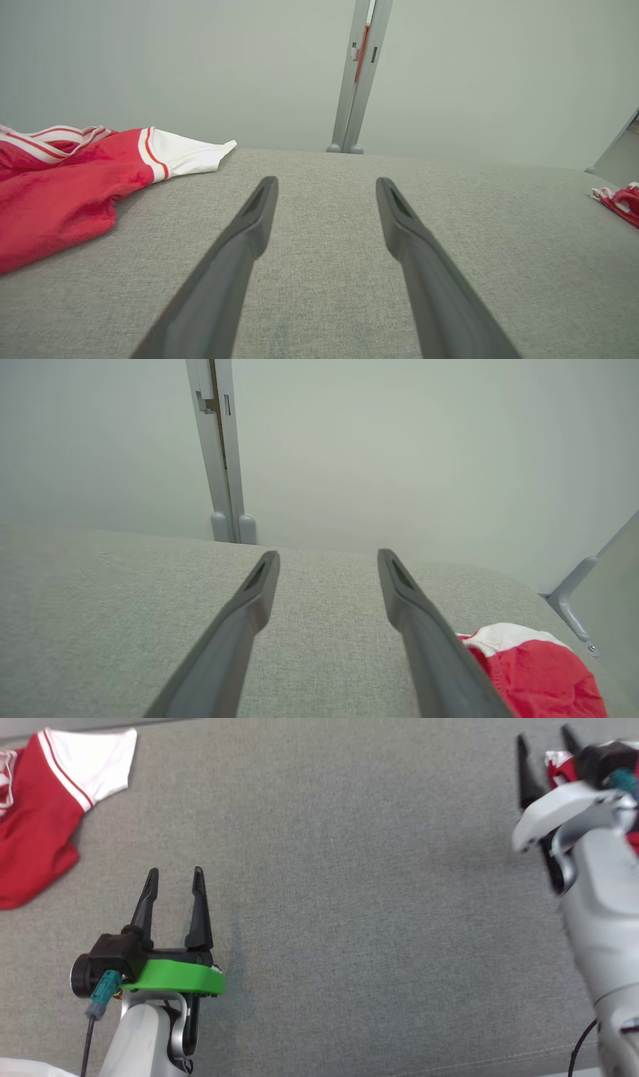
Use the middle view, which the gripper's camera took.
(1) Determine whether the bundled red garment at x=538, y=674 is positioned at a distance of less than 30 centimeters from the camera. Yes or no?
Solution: Yes
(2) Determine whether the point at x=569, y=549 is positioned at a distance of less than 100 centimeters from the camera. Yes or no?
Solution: Yes
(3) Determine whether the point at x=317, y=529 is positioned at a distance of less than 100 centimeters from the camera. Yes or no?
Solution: Yes
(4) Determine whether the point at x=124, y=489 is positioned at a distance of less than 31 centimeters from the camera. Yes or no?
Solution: No
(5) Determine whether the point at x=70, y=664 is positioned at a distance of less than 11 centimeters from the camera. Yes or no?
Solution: No
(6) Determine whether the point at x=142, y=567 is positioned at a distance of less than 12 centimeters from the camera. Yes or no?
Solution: No
